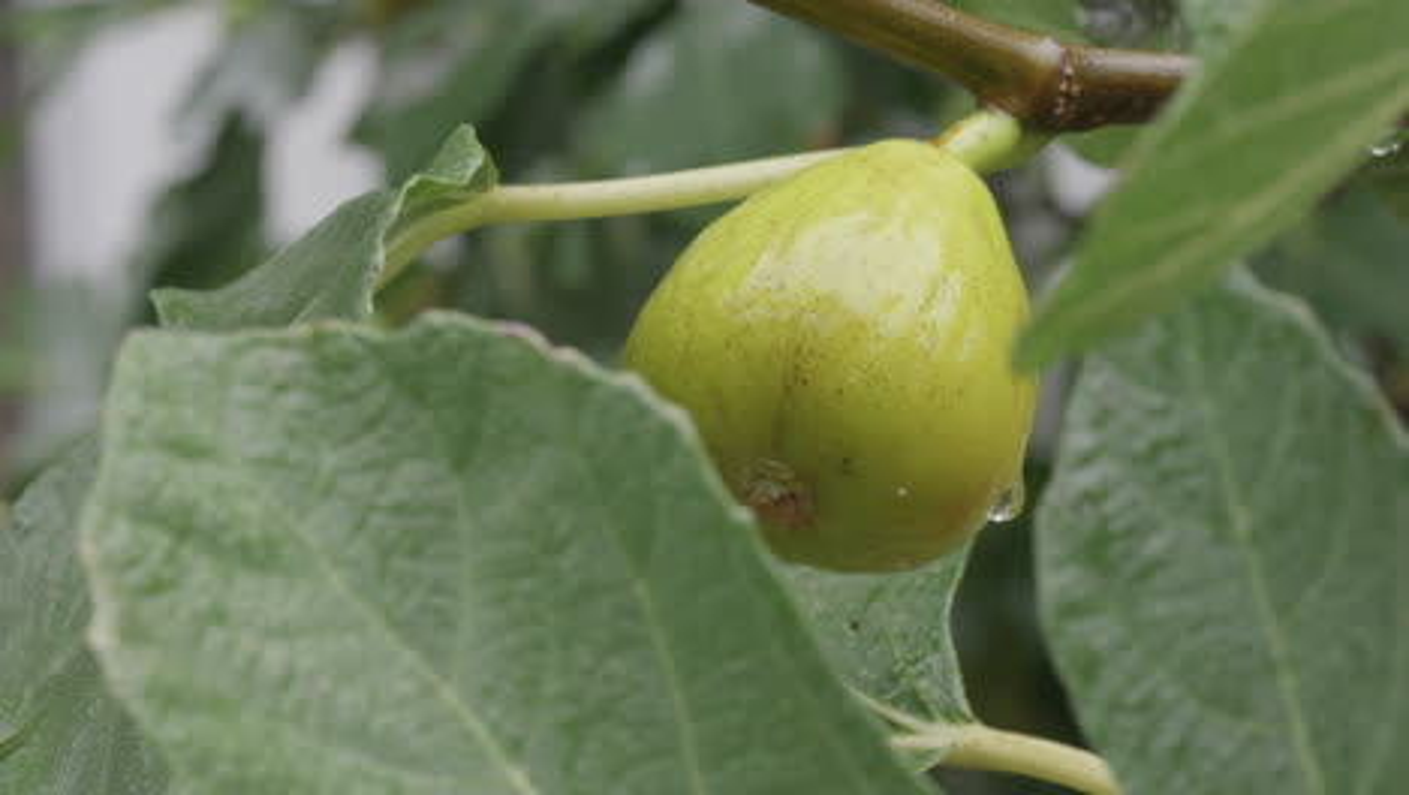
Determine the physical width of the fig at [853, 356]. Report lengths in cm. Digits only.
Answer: 4.4
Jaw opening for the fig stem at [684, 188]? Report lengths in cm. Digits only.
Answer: 0.4
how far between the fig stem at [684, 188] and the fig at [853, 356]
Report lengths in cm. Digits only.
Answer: 4.5
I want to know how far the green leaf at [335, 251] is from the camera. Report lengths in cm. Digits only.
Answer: 31.7
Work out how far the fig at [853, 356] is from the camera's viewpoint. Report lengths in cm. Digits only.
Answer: 29.4
